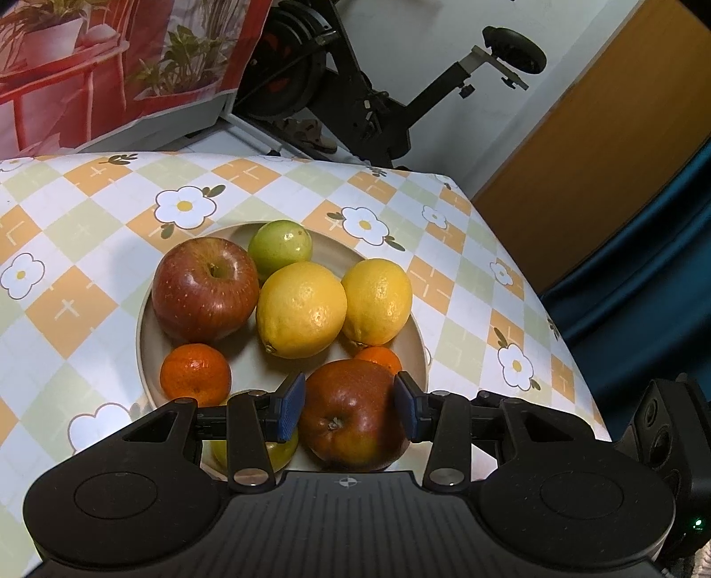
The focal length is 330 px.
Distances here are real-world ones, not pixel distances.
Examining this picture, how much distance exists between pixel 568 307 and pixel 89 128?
4.342ft

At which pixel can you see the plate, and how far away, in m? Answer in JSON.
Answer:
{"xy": [418, 338], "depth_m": 0.248}

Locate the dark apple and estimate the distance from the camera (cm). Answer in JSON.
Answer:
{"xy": [356, 423], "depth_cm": 13.7}

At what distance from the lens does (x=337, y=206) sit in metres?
0.340

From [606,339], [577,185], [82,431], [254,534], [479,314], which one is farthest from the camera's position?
[577,185]

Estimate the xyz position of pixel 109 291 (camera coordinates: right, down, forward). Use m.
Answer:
(-0.167, -0.007, 0.188)

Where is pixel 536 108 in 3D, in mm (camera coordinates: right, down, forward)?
(709, -726, 947)

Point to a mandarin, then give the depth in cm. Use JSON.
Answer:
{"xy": [196, 374], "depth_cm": 15.4}

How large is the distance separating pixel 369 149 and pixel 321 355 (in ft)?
3.351

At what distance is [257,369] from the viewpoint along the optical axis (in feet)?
0.677

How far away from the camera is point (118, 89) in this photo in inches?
21.22

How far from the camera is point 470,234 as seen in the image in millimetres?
433

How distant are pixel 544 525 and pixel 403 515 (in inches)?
1.06

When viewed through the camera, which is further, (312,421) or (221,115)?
(221,115)

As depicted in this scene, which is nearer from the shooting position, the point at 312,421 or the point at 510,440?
the point at 510,440

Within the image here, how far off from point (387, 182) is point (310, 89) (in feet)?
2.772

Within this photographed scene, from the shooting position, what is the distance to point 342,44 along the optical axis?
848 millimetres

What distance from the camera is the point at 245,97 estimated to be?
1043 millimetres

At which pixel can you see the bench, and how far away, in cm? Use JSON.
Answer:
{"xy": [89, 214], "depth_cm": 20.8}

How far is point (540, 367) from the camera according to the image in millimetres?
338

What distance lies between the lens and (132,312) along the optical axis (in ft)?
0.622
